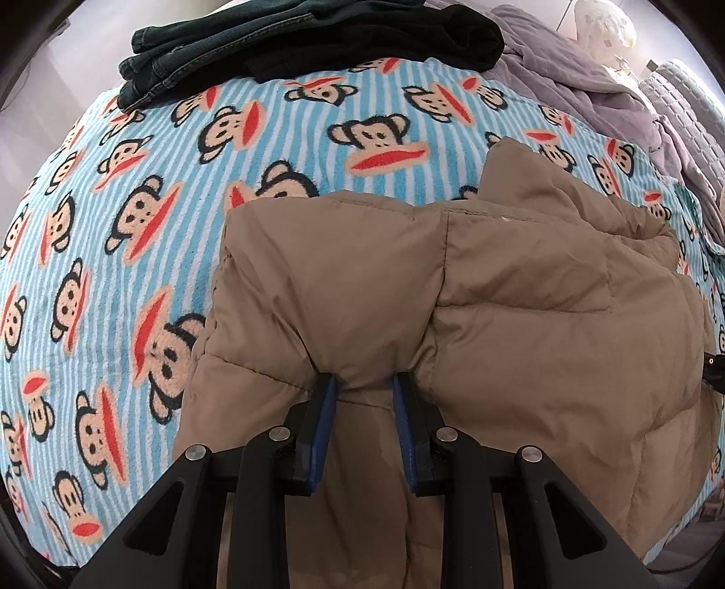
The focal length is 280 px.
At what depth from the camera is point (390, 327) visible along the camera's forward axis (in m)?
0.111

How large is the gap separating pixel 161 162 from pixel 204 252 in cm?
13.3

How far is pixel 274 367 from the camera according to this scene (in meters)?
0.110

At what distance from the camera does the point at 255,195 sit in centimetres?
18.1

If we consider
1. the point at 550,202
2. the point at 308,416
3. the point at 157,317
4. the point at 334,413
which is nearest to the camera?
the point at 308,416

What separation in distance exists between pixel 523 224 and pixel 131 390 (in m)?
0.258

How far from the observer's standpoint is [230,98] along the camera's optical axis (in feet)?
0.699

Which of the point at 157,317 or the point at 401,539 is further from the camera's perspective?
the point at 157,317

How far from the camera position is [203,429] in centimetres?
9.4

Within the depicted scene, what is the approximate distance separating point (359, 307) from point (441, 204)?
0.208 feet

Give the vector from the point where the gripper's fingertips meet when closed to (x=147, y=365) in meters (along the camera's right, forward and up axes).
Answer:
(-0.147, 0.014, -0.003)

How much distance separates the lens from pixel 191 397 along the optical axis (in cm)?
10.0

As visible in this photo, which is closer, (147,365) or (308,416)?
(308,416)

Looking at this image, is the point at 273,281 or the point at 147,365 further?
the point at 147,365

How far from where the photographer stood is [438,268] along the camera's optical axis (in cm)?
11.2

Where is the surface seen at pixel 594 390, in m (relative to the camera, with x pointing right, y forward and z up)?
(0.097, 0.085, -0.034)

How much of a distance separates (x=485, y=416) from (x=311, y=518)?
8.5 cm

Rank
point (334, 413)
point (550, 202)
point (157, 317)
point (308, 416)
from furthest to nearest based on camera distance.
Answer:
1. point (157, 317)
2. point (550, 202)
3. point (334, 413)
4. point (308, 416)

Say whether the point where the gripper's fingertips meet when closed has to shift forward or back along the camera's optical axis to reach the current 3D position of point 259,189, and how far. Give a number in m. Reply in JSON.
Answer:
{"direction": "forward", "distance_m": 0.052}

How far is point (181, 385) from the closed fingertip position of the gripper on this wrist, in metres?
0.116

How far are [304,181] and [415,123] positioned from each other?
11.8 cm

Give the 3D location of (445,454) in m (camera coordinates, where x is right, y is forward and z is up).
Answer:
(0.023, 0.069, -0.041)

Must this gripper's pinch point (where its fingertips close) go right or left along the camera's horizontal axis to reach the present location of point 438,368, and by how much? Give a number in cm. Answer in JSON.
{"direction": "right", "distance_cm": 3.0}

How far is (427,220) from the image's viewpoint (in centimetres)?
11.5

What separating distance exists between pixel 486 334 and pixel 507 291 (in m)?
0.020

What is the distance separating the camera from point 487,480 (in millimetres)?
56

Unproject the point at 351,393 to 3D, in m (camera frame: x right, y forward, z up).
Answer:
(-0.006, 0.113, -0.035)
